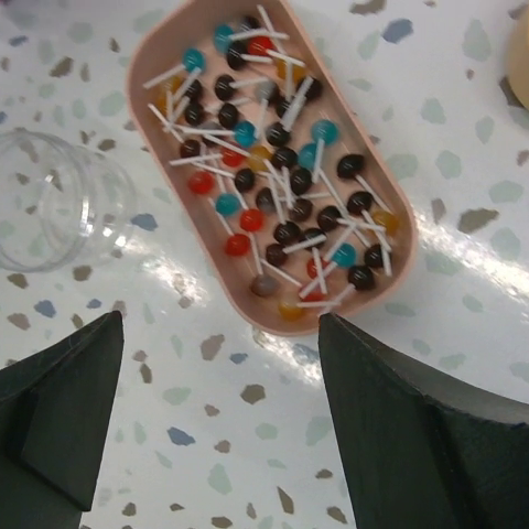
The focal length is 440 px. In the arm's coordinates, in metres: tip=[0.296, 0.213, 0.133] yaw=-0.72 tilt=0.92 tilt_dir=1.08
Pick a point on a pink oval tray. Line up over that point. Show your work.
Pink oval tray: at (189, 28)
Where the gripper would land: (277, 304)
Error right in the picture ≈ -0.046 m
Error up in the picture ≈ 0.160 m
Picture right, in the arm's axes = (cos(yaw), sin(yaw)) = (cos(-0.72), sin(-0.72)) = (0.752, -0.659)
Picture up, in the arm's axes = (-sin(yaw), cos(yaw)) = (0.659, 0.752)
Move = error right * picture right + error up * picture up = -0.046 * (0.752, -0.659) + 0.160 * (0.659, 0.752) = (0.071, 0.151) m
Goal = tip + move = (0.296, 0.213) + (0.071, 0.151) = (0.367, 0.364) m
Length of the move = sqrt(0.071^2 + 0.151^2) = 0.167 m
Lined up before the move (within 0.02 m)? 0.167 >= 0.02, so no
